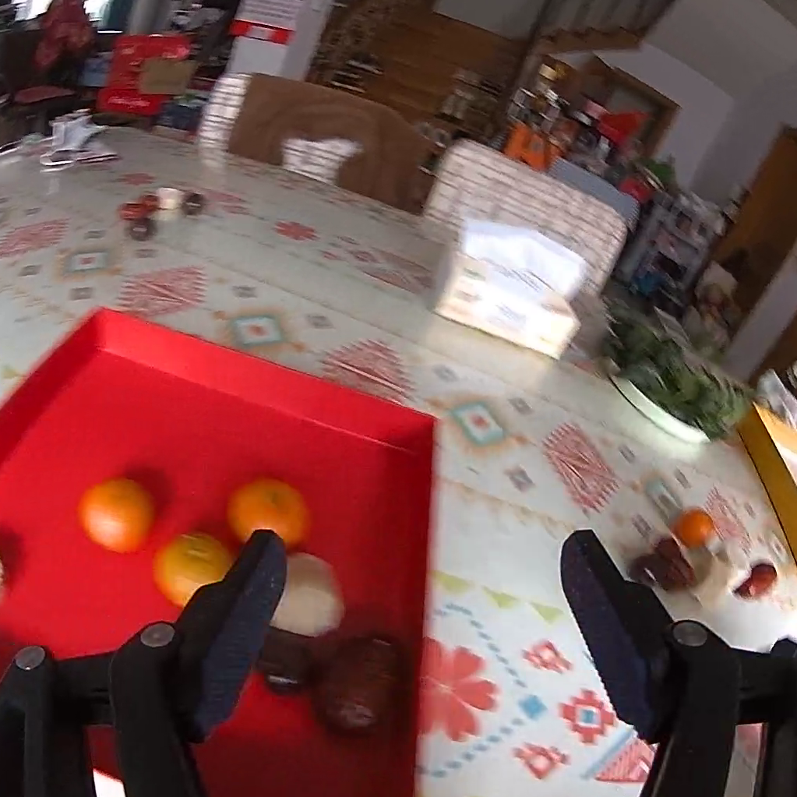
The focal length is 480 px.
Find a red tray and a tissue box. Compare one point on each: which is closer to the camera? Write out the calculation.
Red tray: pixel (190, 417), depth ≈ 25.7 cm
Tissue box: pixel (502, 301), depth ≈ 44.6 cm
Depths: 25.7 < 44.6
Answer: red tray
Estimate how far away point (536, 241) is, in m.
0.45
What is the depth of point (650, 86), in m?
3.49
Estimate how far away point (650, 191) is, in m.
2.50
